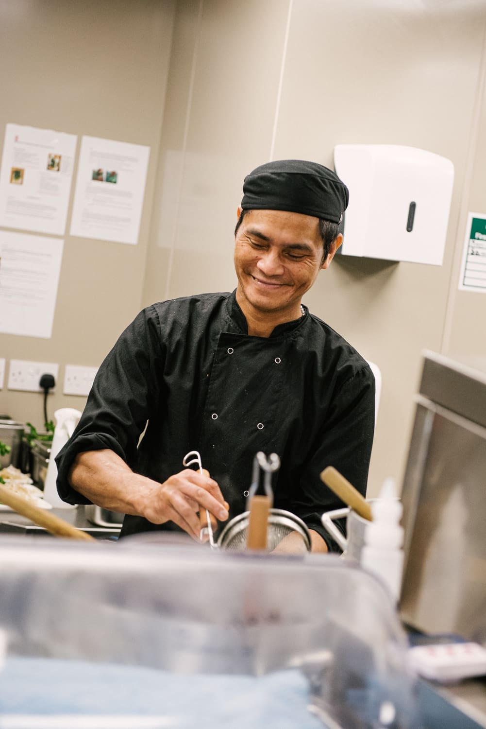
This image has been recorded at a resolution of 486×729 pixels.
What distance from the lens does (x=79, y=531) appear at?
102cm

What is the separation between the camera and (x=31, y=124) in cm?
322

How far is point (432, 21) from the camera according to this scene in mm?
2535

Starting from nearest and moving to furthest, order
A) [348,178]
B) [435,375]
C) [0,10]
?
1. [435,375]
2. [348,178]
3. [0,10]

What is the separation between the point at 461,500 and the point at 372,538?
149 mm

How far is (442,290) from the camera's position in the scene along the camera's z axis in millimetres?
2684

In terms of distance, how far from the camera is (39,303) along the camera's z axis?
3.31m

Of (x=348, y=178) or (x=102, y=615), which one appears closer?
(x=102, y=615)

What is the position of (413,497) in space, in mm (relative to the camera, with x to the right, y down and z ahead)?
(227, 177, 1097)

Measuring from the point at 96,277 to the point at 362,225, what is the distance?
1.42 m

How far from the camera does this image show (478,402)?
40.3 inches

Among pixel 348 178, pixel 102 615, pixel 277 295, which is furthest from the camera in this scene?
pixel 348 178

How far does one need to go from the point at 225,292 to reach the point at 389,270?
27.5 inches

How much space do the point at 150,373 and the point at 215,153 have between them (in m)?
1.13

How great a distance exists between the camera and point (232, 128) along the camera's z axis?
257cm

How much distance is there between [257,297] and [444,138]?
3.89ft

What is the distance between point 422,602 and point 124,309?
2532mm

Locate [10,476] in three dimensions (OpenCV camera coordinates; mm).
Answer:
(-821, 395, 2906)

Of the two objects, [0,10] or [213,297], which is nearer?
[213,297]

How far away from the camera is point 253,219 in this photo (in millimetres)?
1696

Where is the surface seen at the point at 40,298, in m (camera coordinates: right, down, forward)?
(-0.81, -0.27, 3.31)

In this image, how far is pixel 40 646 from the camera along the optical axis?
0.80 metres
